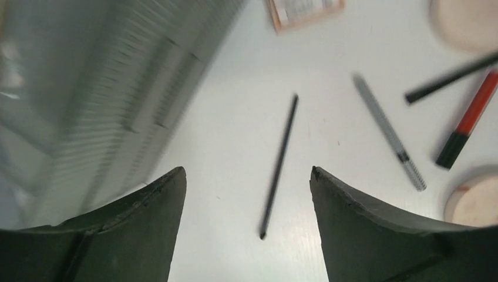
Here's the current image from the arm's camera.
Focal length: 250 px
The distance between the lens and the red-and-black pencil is 242 mm.
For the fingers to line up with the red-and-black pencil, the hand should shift 205 mm to the right.
